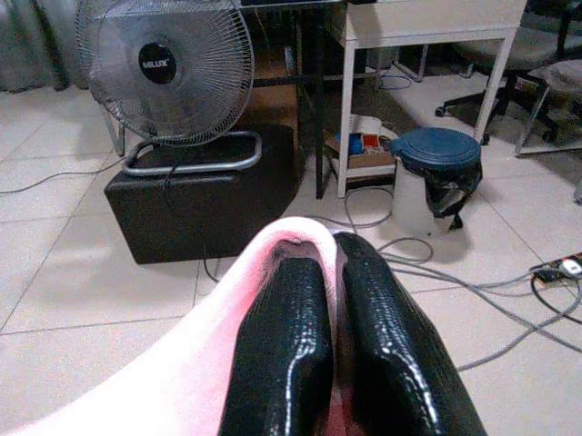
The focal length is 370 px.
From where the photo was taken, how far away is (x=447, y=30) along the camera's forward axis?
103.7cm

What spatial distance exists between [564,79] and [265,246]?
1.538 m

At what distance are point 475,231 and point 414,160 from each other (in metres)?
0.358

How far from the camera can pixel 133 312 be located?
40.50 inches

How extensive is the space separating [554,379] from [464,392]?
39.71 inches

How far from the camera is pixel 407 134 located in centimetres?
110.8

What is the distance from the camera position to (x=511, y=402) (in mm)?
798

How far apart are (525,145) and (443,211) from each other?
0.758m

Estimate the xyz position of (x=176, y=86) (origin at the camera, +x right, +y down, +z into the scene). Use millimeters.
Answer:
(-274, -309, 886)

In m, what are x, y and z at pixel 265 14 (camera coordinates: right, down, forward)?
(-0.072, -0.557, 1.019)

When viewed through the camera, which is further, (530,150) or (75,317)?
(530,150)

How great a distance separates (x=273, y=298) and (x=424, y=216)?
3.710 ft

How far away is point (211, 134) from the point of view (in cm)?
97.6

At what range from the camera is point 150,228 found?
1069 millimetres

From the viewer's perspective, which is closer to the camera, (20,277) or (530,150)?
(20,277)

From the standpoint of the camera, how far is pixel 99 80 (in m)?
0.910

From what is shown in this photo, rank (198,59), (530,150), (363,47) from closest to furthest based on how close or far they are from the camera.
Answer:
1. (198,59)
2. (363,47)
3. (530,150)

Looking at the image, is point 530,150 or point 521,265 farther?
point 530,150

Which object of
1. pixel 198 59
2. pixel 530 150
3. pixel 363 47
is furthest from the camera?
pixel 530 150

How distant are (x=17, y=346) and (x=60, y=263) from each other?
287 mm

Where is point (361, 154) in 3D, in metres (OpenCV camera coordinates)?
(0.247, -0.213, 1.301)

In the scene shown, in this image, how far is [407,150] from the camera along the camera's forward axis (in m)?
1.048

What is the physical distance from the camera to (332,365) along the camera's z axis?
60mm
